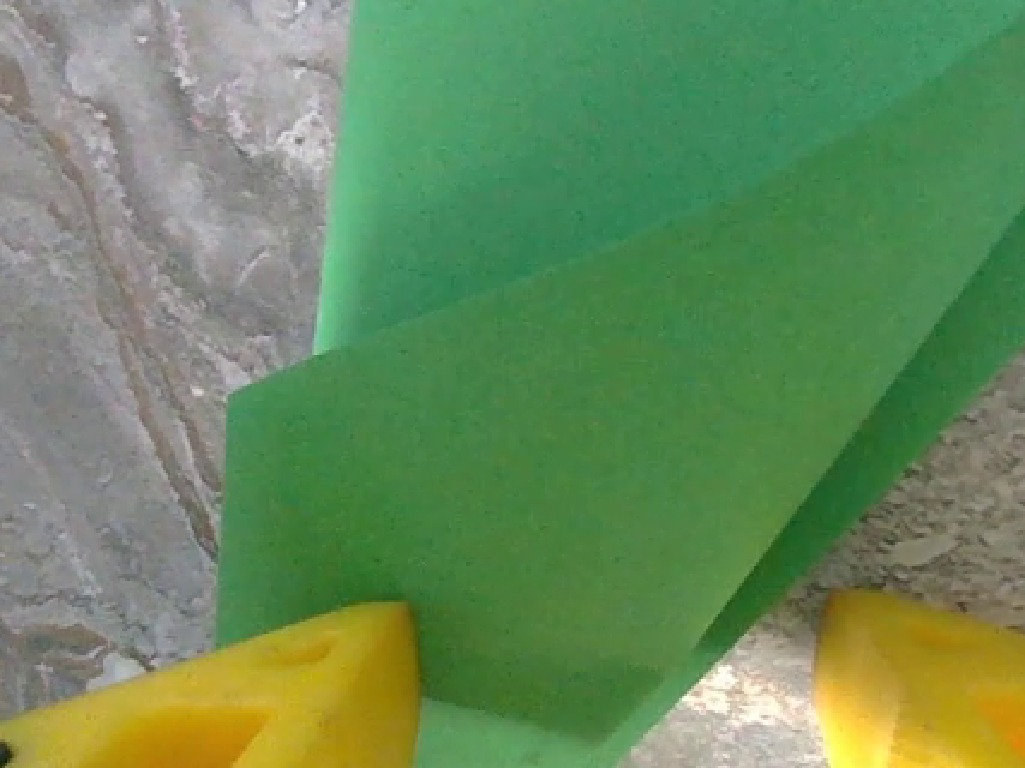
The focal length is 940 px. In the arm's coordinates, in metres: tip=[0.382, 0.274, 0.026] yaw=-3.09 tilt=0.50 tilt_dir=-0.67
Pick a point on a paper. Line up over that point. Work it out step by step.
Paper: at (754, 193)
Where the gripper would land: (623, 644)
Gap right in the image ≈ 0.013 m
Gap up in the image ≈ 0.044 m
Image right, in the arm's axes = (cos(yaw), sin(yaw)) = (cos(-3.09), sin(-3.09)) = (-0.999, -0.052)
Image up, in the arm's axes = (-sin(yaw), cos(yaw)) = (0.052, -0.999)
Move = gap right × image right + gap up × image up = 0.013 × (-0.999, -0.052) + 0.044 × (0.052, -0.999) = (-0.011, -0.045) m
Goal = tip + move = (0.382, 0.274) + (-0.011, -0.045) = (0.371, 0.229) m
Length of the move = √((-0.011)² + (-0.045)²) = 0.046 m
Lined up to begin with (within 0.02 m)? 0.046 ≥ 0.02, so no
